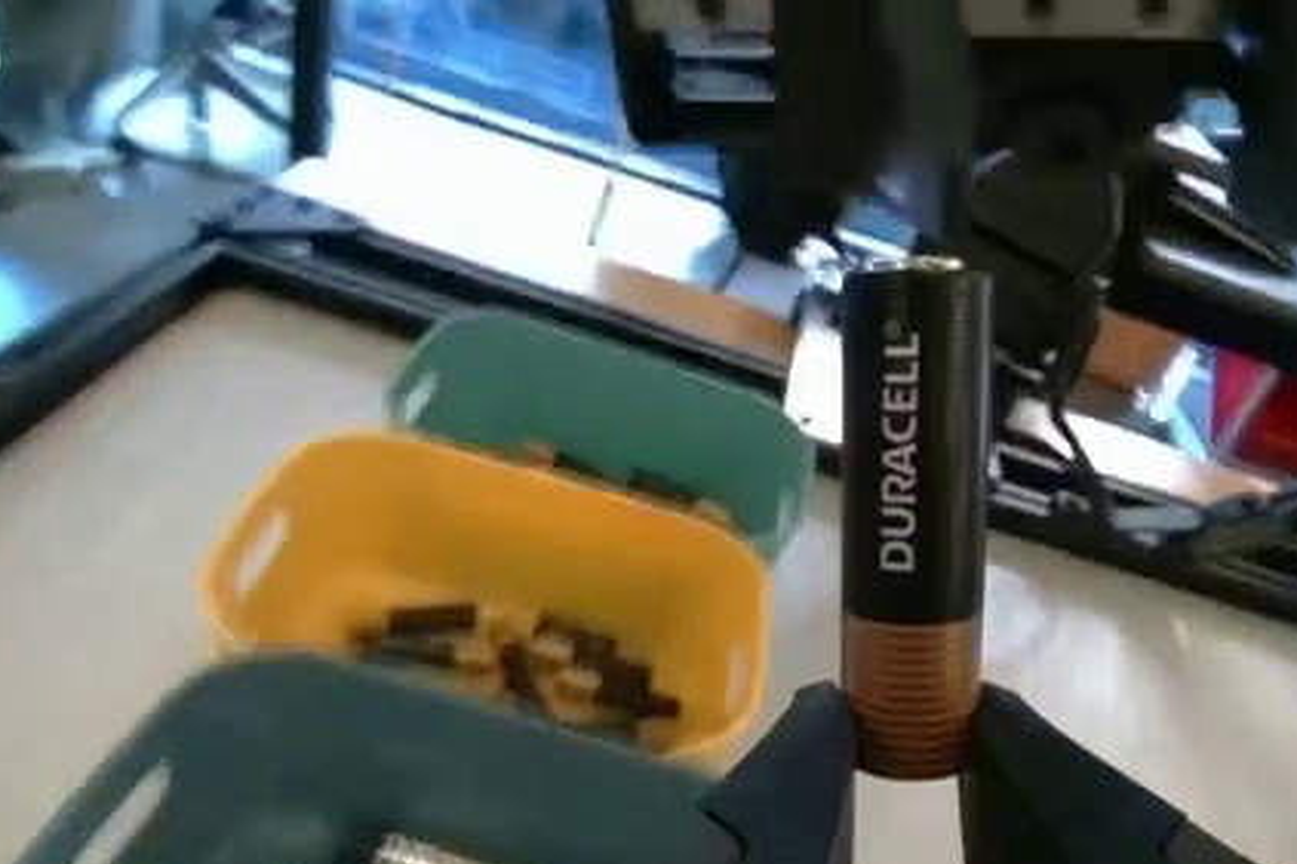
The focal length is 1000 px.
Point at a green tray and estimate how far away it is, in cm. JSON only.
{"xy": [686, 432], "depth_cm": 43.0}
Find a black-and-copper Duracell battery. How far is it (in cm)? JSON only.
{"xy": [911, 465], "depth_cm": 9.0}
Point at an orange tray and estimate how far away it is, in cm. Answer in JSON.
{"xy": [345, 524], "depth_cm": 33.3}
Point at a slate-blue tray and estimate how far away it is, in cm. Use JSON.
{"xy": [161, 847], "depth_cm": 23.6}
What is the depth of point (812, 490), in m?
0.50
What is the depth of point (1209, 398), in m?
2.33
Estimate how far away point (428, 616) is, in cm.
34.0
